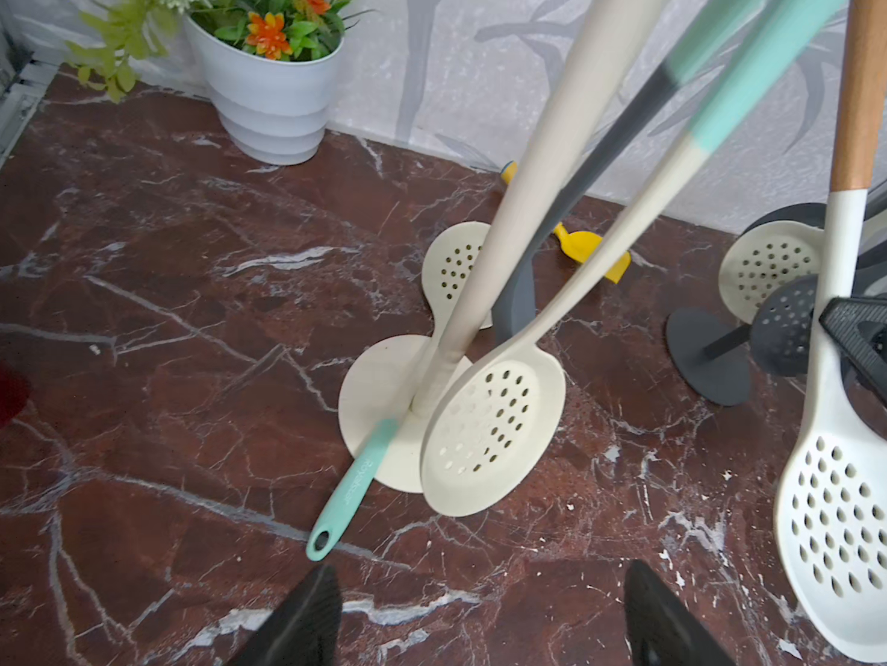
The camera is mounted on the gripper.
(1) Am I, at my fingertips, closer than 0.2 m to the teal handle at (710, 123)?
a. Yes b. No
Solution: a. Yes
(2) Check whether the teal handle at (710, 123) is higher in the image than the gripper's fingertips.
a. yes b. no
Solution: a. yes
